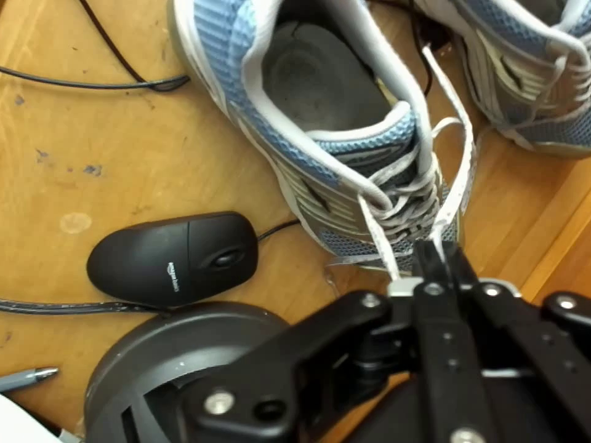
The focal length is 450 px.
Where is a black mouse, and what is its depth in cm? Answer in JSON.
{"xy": [173, 258], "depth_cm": 28.4}
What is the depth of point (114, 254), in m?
0.281
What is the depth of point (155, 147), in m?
0.279
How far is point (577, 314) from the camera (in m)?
0.114
